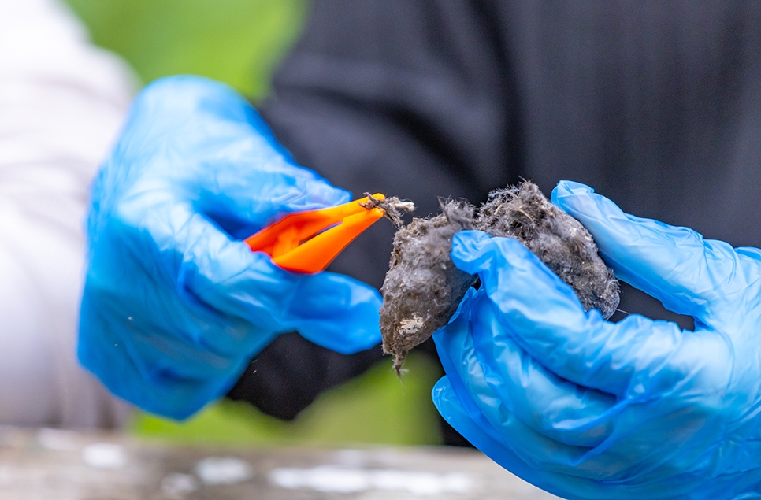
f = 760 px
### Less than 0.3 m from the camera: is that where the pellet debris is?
yep

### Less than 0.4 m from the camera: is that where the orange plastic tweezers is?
yep

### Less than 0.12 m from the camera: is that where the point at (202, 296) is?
nope

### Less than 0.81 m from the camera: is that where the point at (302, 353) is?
yep

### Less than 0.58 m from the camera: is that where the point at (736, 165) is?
yep

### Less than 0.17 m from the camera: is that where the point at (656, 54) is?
nope

